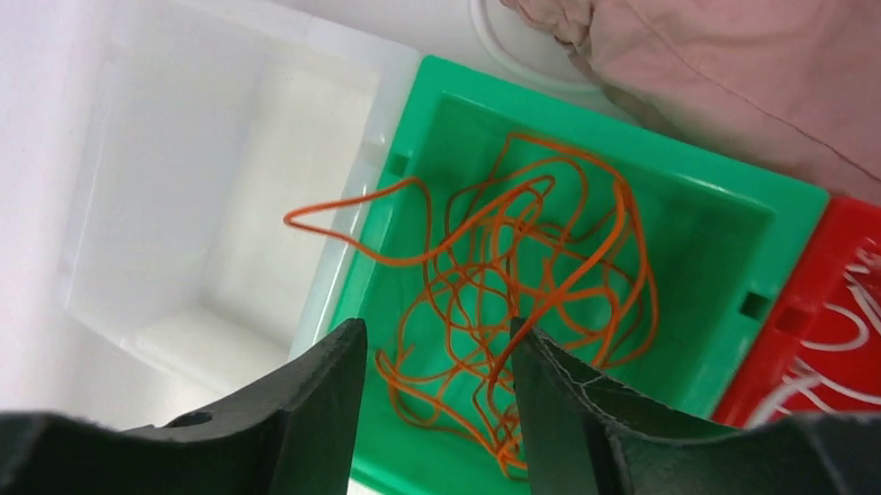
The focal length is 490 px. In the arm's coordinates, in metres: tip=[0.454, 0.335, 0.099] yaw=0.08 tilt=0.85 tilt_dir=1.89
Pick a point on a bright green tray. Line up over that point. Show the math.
Bright green tray: at (729, 214)
Spot straight below the gripper: (477, 298)
Offset right in the picture ≈ 0.088 m
Offset up in the picture ≈ 0.035 m
Picture right, in the arm's axes = (cos(yaw), sin(yaw)) = (cos(0.08), sin(0.08)) = (0.997, 0.080)
Picture up, in the arm's axes = (-sin(yaw), cos(yaw)) = (-0.080, 0.997)
Move = offset right × picture right + offset up × picture up = 0.088 × (0.997, 0.080) + 0.035 × (-0.080, 0.997) = (0.085, 0.042) m
New position = tip + move = (0.454, 0.335) + (0.085, 0.042) = (0.539, 0.377) m
Distance to move = √(0.085² + 0.042²) = 0.095 m
Lined up already (within 0.02 m)? 0.095 ≥ 0.02, so no
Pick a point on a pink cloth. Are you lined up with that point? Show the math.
Pink cloth: at (775, 81)
Spot straight below the gripper: (477, 298)
Offset right in the picture ≈ 0.102 m
Offset up in the picture ≈ 0.077 m
Picture right, in the arm's axes = (cos(yaw), sin(yaw)) = (cos(0.08), sin(0.08)) = (0.997, 0.080)
Picture up, in the arm's axes = (-sin(yaw), cos(yaw)) = (-0.080, 0.997)
Move = offset right × picture right + offset up × picture up = 0.102 × (0.997, 0.080) + 0.077 × (-0.080, 0.997) = (0.096, 0.085) m
New position = tip + move = (0.454, 0.335) + (0.096, 0.085) = (0.550, 0.420) m
Distance to move = √(0.096² + 0.085²) = 0.128 m
Lined up (within 0.02 m)? 0.128 ≥ 0.02, so no
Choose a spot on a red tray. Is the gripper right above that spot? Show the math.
Red tray: at (832, 357)
Spot straight below the gripper: (477, 298)
Offset right in the picture ≈ 0.138 m
Offset up in the picture ≈ -0.017 m
Picture right, in the arm's axes = (cos(yaw), sin(yaw)) = (cos(0.08), sin(0.08)) = (0.997, 0.080)
Picture up, in the arm's axes = (-sin(yaw), cos(yaw)) = (-0.080, 0.997)
Move = offset right × picture right + offset up × picture up = 0.138 × (0.997, 0.080) + (-0.017) × (-0.080, 0.997) = (0.139, -0.006) m
New position = tip + move = (0.454, 0.335) + (0.139, -0.006) = (0.593, 0.329) m
Distance to move = √(0.139² + (-0.006)²) = 0.139 m
Lined up (within 0.02 m)? 0.139 ≥ 0.02, so no
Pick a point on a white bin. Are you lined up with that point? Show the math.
White bin: at (252, 95)
Spot straight below the gripper: (477, 298)
Offset right in the picture ≈ -0.117 m
Offset up in the picture ≈ 0.099 m
Picture right, in the arm's axes = (cos(yaw), sin(yaw)) = (cos(0.08), sin(0.08)) = (0.997, 0.080)
Picture up, in the arm's axes = (-sin(yaw), cos(yaw)) = (-0.080, 0.997)
Move = offset right × picture right + offset up × picture up = -0.117 × (0.997, 0.080) + 0.099 × (-0.080, 0.997) = (-0.125, 0.089) m
New position = tip + move = (0.454, 0.335) + (-0.125, 0.089) = (0.329, 0.424) m
Distance to move = √((-0.125)² + 0.089²) = 0.153 m
Lined up (within 0.02 m)? 0.153 ≥ 0.02, so no
